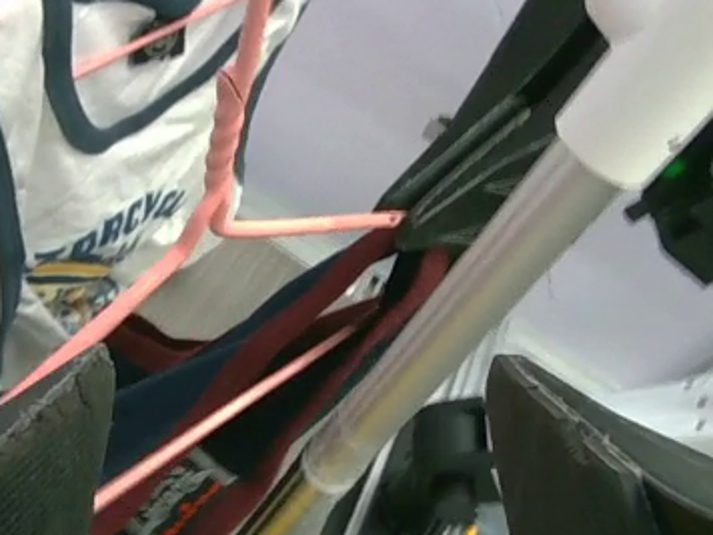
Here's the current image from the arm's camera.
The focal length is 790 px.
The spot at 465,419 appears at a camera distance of 63 cm.
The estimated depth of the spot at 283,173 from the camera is 93 cm.
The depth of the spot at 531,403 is 12 cm.
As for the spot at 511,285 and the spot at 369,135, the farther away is the spot at 369,135.
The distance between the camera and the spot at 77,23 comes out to 36 cm.
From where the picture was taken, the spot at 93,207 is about 48 cm away.
